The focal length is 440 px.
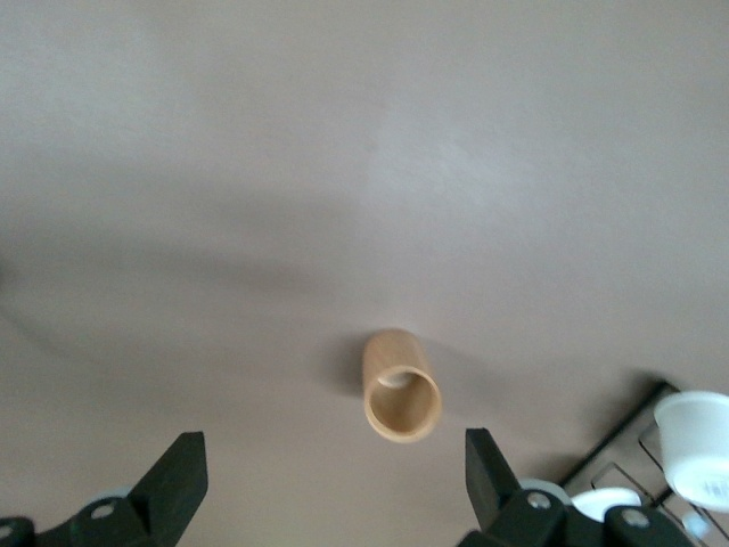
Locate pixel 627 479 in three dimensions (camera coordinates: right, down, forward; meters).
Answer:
(0.357, 0.280, 0.600)

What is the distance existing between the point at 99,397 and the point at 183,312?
0.554 feet

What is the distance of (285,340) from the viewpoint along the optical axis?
1.843 ft

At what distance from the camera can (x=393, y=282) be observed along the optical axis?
0.547 meters

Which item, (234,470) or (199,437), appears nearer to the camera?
(199,437)

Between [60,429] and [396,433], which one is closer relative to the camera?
[396,433]

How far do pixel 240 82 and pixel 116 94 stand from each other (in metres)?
0.142

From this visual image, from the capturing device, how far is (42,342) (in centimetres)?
55.9

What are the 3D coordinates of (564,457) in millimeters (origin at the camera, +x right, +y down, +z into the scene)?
(272, 251, 603)

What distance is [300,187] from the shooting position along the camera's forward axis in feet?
1.708

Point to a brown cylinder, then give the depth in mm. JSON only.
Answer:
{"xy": [401, 389], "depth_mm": 541}

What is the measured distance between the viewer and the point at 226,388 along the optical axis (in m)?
0.576

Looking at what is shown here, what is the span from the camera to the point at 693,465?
44.5 centimetres

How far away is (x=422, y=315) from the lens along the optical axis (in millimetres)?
557

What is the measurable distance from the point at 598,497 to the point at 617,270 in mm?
270

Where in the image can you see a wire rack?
(664, 496)

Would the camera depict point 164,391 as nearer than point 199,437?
No

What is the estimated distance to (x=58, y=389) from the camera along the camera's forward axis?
57.3cm

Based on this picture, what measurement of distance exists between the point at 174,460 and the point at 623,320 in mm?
580
